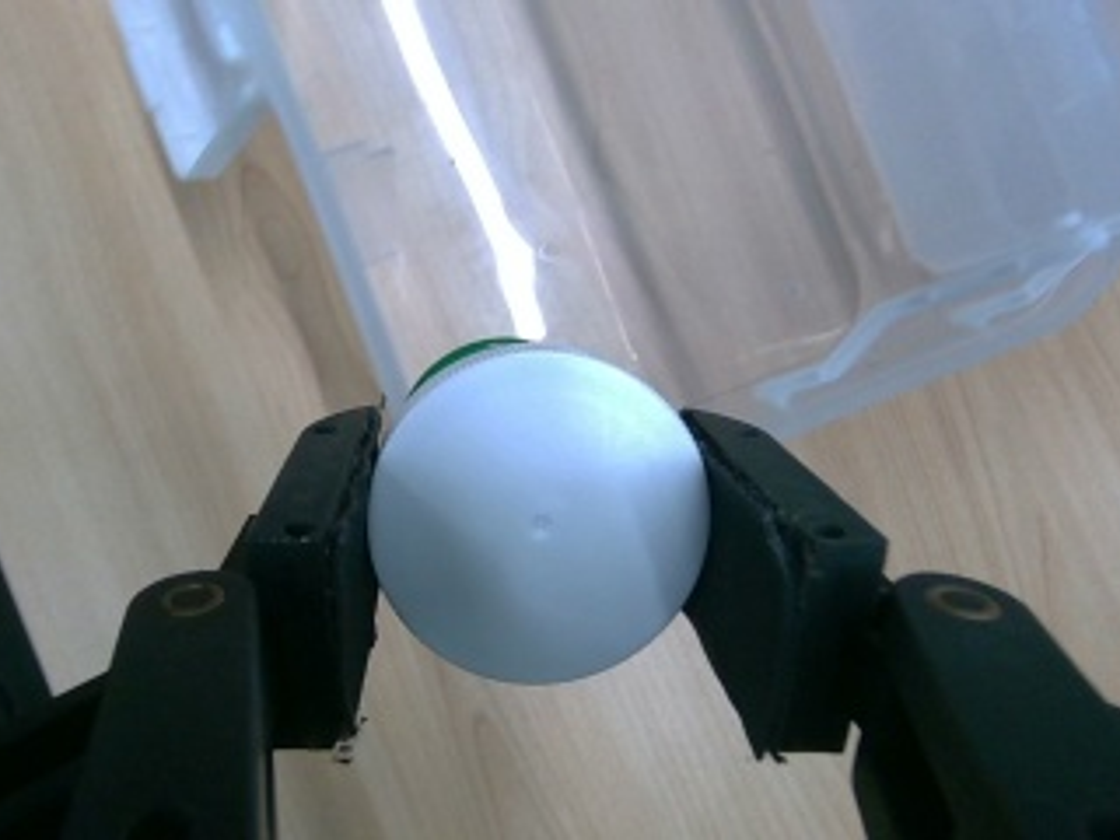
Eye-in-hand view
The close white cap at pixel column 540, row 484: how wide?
My estimate is 40 mm.
